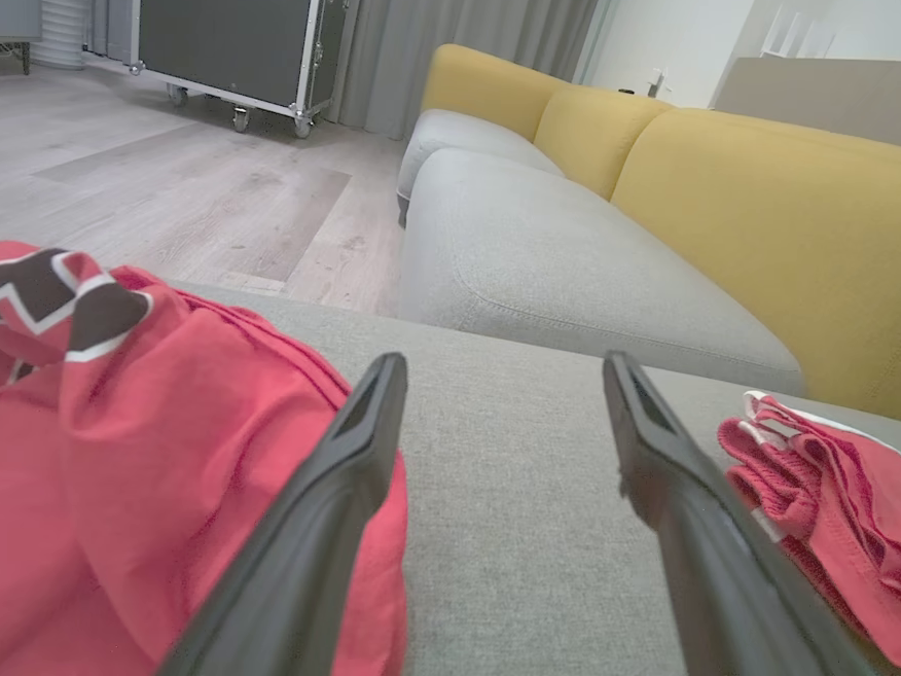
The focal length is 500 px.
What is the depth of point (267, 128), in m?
2.511
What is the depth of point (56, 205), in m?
1.161
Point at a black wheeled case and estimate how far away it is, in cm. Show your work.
Pixel: (233, 18)
Edges: (138, 27), (321, 36)
Size in the image = sqrt((321 - 138)**2 + (36 - 27)**2) = 183 px
Real size ~ 74.0 cm
Distance from the camera = focal length * real size / size in the image = 500 * 74.0 / 183 = 202.2 cm
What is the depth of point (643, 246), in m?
0.993
